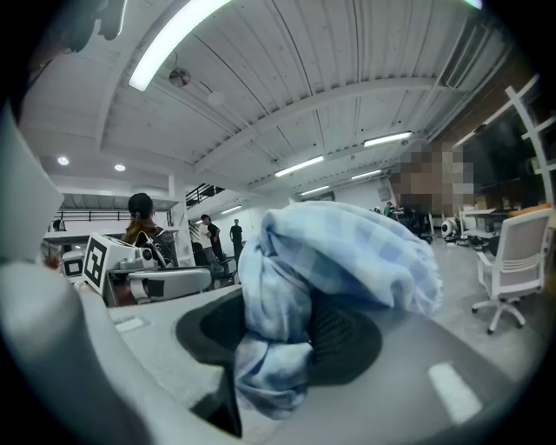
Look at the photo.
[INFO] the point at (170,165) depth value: 2.07 m
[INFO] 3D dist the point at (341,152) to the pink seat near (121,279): Not in this picture
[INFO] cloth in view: Yep
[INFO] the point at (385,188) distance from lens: 4.33 m
